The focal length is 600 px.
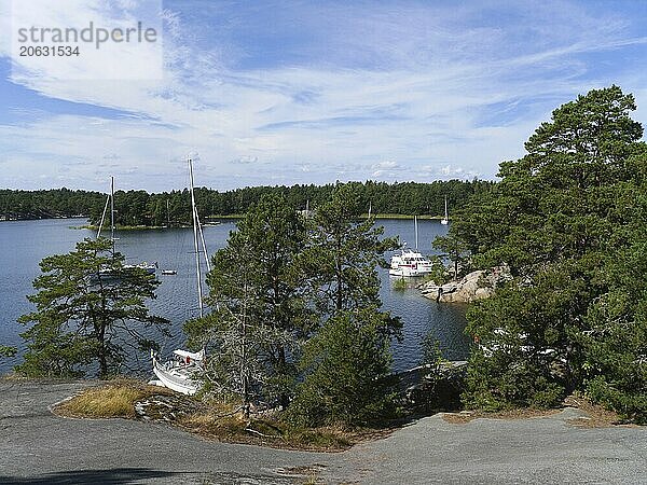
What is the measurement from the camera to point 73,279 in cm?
2161

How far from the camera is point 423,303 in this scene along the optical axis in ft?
157

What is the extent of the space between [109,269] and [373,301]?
34.2 feet

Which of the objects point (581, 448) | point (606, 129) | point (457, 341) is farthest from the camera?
point (457, 341)

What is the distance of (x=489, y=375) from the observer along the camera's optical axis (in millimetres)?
18438

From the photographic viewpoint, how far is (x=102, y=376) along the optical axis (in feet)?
69.3

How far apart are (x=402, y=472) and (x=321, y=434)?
13.8ft

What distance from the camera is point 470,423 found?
16719mm

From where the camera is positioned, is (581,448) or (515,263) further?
(515,263)

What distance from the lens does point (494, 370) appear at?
60.4 feet

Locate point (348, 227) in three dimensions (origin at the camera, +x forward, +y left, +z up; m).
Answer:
(20.05, -0.85, 0.49)

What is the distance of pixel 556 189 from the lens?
18328 millimetres

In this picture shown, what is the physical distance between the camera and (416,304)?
156ft

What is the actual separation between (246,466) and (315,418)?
18.0 ft

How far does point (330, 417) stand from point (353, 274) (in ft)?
16.3

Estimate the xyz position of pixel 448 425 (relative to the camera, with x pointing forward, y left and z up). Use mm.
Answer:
(16578, -3439, -5046)

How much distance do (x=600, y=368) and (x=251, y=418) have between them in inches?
387

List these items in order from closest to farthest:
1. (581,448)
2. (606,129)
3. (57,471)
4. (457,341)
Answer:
(57,471), (581,448), (606,129), (457,341)

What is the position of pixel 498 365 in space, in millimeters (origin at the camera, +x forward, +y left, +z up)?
(18203, -5312, -3743)

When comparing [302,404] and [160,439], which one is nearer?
[160,439]

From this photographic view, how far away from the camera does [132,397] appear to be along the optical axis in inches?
593

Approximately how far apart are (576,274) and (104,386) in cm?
1376

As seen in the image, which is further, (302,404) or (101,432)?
(302,404)
